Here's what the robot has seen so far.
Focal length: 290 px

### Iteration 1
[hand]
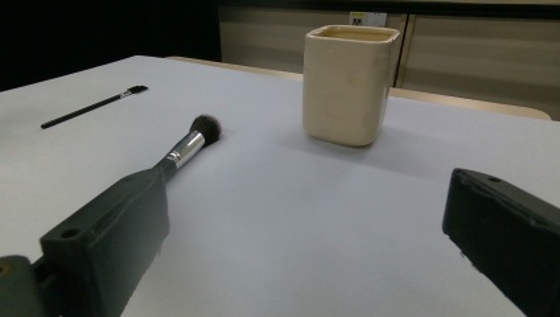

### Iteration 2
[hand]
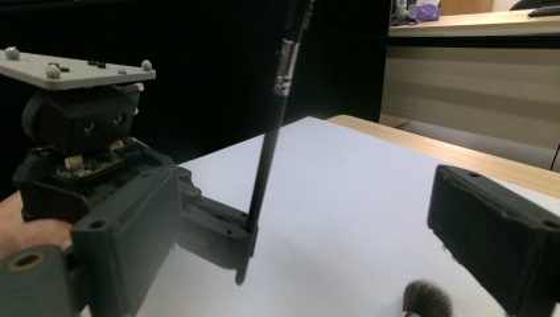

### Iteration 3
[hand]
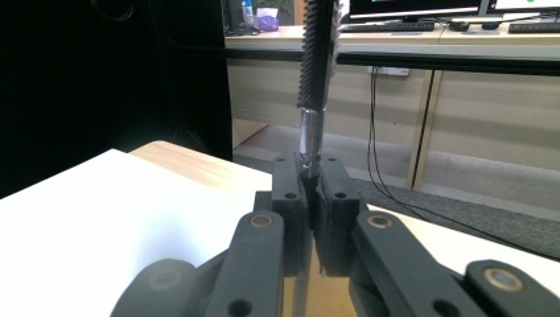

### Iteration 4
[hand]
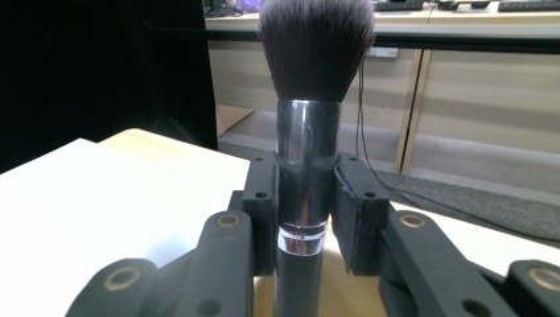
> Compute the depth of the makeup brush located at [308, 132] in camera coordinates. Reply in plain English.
Roughly 9 centimeters from the viewpoint.
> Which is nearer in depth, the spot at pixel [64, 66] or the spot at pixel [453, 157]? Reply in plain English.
The spot at pixel [64, 66] is in front.
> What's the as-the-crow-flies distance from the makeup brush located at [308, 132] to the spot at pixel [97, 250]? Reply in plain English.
Just about 32 centimeters.
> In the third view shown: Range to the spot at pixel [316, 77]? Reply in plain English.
It's roughly 8 centimeters from the lens.
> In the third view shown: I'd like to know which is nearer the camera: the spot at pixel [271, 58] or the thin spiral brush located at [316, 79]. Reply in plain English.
The thin spiral brush located at [316, 79] is in front.
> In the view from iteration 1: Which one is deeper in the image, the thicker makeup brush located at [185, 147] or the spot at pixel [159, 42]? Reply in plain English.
The spot at pixel [159, 42] is more distant.
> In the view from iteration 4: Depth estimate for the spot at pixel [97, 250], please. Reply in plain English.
30 centimeters.
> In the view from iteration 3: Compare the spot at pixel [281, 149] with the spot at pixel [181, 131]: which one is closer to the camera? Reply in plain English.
The spot at pixel [181, 131] is closest.
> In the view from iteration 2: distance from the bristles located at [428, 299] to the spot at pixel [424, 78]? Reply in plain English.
The distance is about 154 centimeters.
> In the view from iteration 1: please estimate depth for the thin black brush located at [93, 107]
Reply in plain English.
Roughly 42 centimeters from the viewpoint.
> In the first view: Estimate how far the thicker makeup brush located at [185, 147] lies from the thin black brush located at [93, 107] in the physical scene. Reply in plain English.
My estimate is 23 centimeters.
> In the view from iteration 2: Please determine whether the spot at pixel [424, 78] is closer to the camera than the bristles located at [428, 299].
no
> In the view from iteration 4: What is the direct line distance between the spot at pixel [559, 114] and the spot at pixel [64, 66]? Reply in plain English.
Best guess: 191 centimeters.
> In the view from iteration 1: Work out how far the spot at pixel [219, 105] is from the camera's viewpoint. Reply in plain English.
Looks like 41 centimeters.
